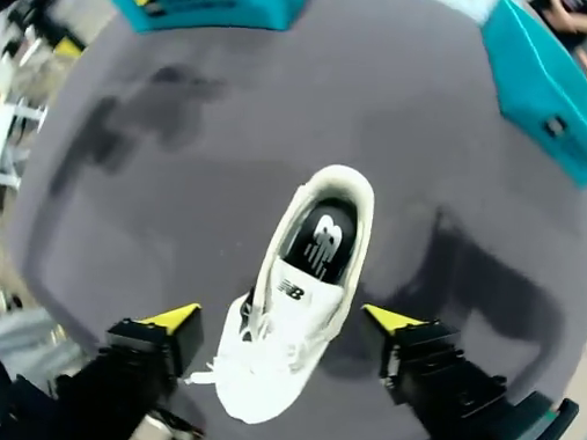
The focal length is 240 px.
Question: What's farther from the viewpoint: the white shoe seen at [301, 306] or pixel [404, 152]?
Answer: pixel [404, 152]

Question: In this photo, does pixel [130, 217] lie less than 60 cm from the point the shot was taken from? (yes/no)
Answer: yes

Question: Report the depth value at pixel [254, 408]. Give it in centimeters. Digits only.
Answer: 19.4

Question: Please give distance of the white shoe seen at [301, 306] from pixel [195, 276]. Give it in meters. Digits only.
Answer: 0.167

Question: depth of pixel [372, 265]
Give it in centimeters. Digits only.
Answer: 27.0

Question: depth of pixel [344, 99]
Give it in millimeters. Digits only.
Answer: 295

